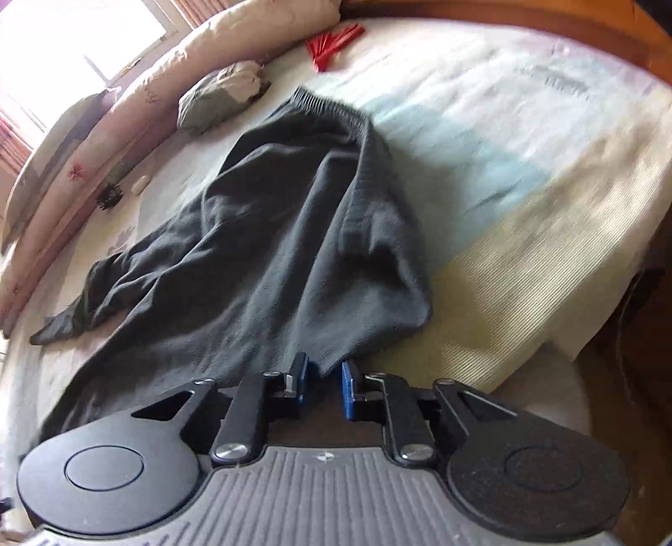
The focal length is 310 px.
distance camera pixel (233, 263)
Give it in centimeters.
26.0 centimeters
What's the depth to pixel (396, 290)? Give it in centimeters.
15.1 centimeters
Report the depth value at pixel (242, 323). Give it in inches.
8.9 inches
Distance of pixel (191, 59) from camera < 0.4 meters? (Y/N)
N
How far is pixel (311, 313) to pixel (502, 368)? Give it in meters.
0.106 meters
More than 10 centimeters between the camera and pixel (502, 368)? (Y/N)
Y
